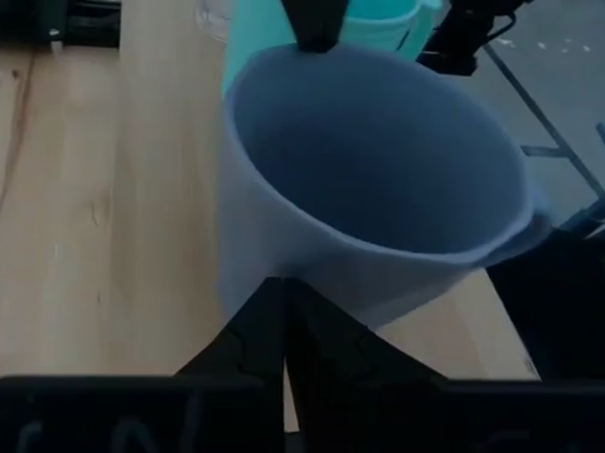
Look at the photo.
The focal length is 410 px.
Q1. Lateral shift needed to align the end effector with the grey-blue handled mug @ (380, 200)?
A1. 1.6 in to the right

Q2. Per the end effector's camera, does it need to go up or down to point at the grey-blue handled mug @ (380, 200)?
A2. up

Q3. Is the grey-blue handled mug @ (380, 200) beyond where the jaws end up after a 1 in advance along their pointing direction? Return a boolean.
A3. true

